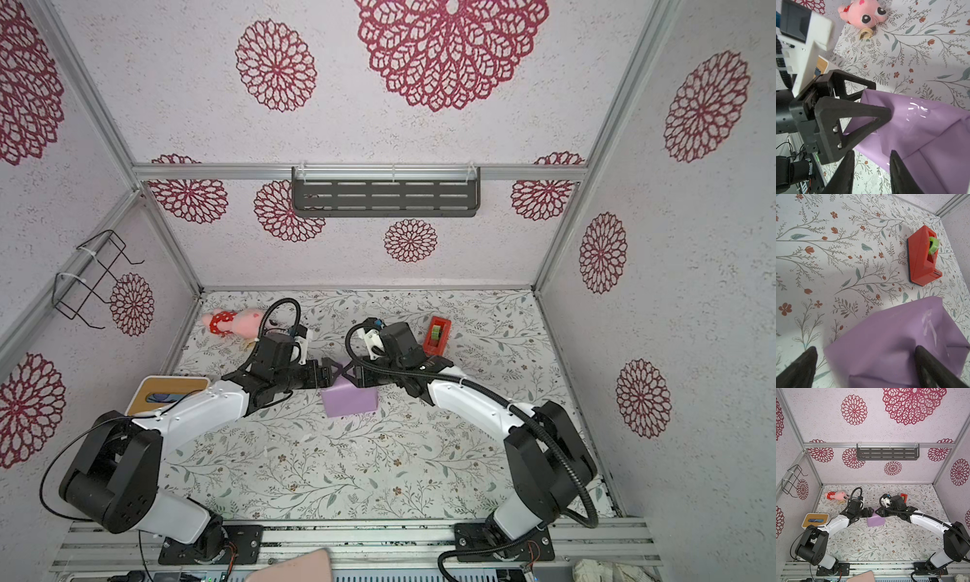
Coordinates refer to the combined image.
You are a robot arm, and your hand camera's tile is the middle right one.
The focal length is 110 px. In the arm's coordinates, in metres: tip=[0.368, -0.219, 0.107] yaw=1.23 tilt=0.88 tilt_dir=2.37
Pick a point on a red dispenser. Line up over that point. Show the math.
Red dispenser: at (924, 256)
Where the gripper would land: (865, 352)
Error right in the image ~ 0.212 m
Error up in the image ~ 0.191 m
Image right, in the arm's axes = (cos(yaw), sin(yaw)) = (cos(1.23), sin(1.23)) = (0.334, 0.942)
Image up, in the arm's axes = (-sin(yaw), cos(yaw)) = (-0.942, 0.334)
Move = error right * image right + error up * image up = 0.212 * (0.334, 0.942) + 0.191 * (-0.942, 0.334) = (-0.109, 0.263) m
Goal = tip + move = (0.368, -0.219) + (-0.109, 0.263) = (0.259, 0.044) m
Distance to move = sqrt((-0.109)**2 + 0.263**2) = 0.285 m
Lined up already (within 0.02 m)? 0.285 >= 0.02, so no
